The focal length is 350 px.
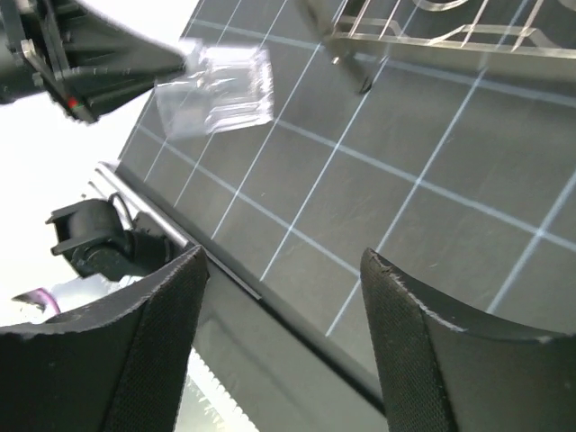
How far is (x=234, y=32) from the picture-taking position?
22.05 inches

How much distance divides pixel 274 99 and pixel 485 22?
9.92 inches

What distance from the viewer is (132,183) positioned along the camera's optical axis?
2.034 ft

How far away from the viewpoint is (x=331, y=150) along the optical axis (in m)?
0.405

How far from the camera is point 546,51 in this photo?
241 millimetres

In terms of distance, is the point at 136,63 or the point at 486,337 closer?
the point at 486,337

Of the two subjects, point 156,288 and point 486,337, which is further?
point 156,288

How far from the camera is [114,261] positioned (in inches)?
16.27

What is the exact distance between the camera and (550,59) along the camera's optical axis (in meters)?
0.243

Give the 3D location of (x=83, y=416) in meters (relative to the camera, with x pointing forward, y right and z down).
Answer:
(0.066, -0.039, 0.038)

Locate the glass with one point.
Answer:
(220, 85)

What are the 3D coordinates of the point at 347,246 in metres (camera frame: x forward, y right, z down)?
(0.366, 0.061, 0.032)

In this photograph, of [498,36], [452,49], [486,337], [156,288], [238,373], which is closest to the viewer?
[486,337]

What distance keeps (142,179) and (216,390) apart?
371 mm

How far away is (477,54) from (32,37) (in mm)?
325

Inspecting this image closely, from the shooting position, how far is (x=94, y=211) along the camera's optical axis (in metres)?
0.414

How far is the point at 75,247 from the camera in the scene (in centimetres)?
37.9

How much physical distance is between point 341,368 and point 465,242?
167mm
